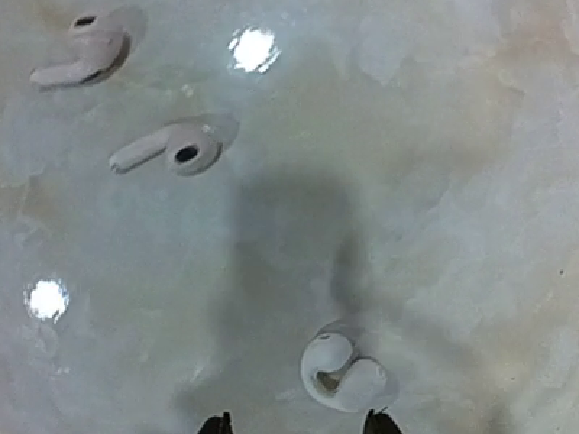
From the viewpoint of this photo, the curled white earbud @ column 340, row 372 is 15.5 cm away.
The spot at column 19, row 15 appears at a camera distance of 13.3 cm.
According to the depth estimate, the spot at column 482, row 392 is 15.8 cm from the camera.
